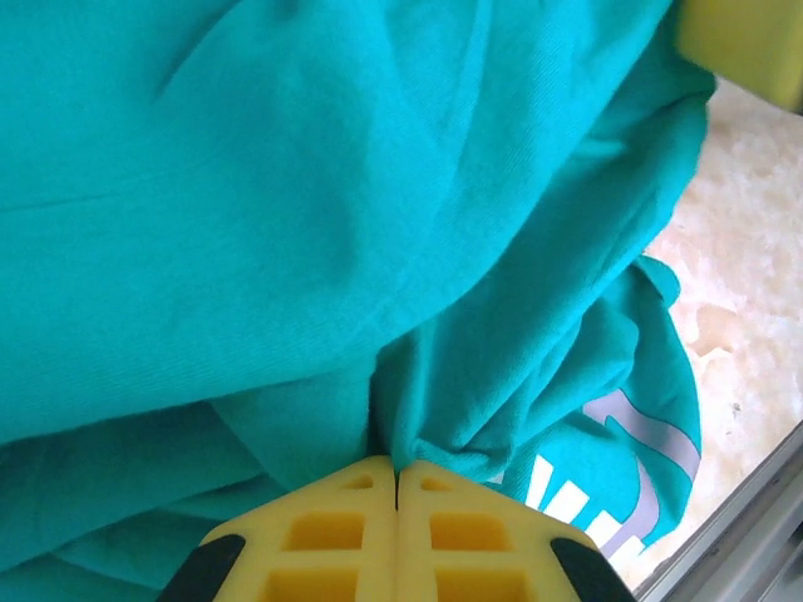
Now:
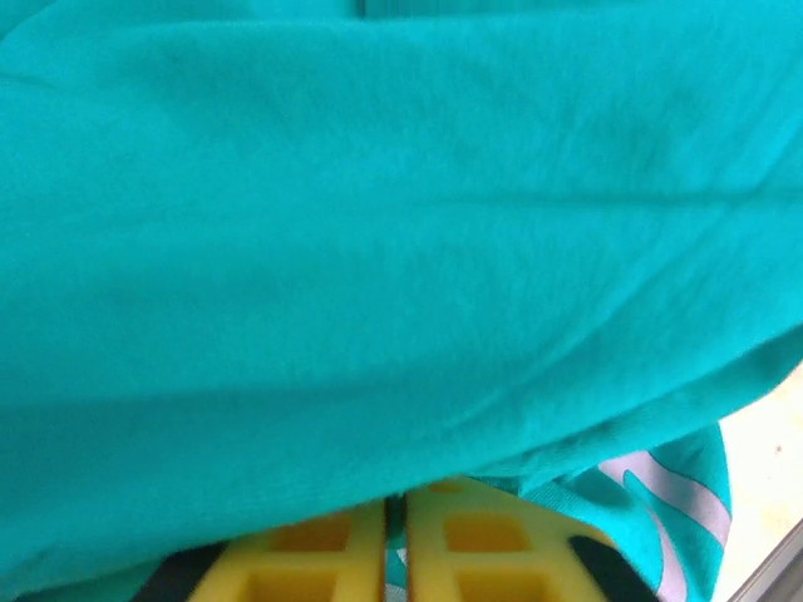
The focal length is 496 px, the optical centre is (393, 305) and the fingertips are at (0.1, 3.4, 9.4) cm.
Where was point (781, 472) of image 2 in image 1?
[738, 428]
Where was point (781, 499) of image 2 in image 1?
[737, 451]
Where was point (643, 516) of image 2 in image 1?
[624, 449]
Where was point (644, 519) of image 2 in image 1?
[625, 451]
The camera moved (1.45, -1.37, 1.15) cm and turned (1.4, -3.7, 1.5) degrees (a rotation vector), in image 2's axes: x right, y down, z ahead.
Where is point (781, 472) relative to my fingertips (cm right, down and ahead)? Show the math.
Match in image 1: (738, 428)
Lens distortion: small
With the camera's turn undone = (738, 428) rotated by (-1.4, 3.7, -1.5) degrees = (794, 437)
Shift in y = 437 − 472 = -35 px
Pixels from centre = 437 − 305 = 132 px
Depth = (focal length × move down − pixels from centre × move ahead) ÷ shift = (496 × (-1.37) − 132 × 1.15) ÷ (-35) = (-679.52 − 151.8) ÷ (-35) = -831.32 ÷ (-35) = 23.8 cm
Right of the camera ≈ 18.9 cm
Down from the camera ≈ 8.1 cm
From the fingertips = (right, down, depth) − fingertips = (18.9, 8.1, 23.8) − (0.1, 3.4, 9.4) = (18.8, 4.7, 14.4) cm
Between the fingers? no
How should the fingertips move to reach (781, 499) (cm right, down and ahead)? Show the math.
Match in image 1: (737, 451)
Lens distortion: small
With the camera's turn undone = (737, 451) rotated by (-1.4, 3.7, -1.5) degrees = (794, 462)
Shift in y = 462 − 499 = -37 px
Pixels from centre = 462 − 305 = 157 px
Depth = (focal length × move down − pixels from centre × move ahead) ÷ shift = (496 × (-1.37) − 157 × 1.15) ÷ (-37) = (-679.52 − 180.55) ÷ (-37) = -860.07 ÷ (-37) = 23.2 cm
Right of the camera ≈ 18.4 cm
Down from the camera ≈ 9.3 cm
From the fingertips = (right, down, depth) − fingertips = (18.4, 9.3, 23.2) − (0.1, 3.4, 9.4) = (18.3, 5.9, 13.8) cm
Between the fingers? no
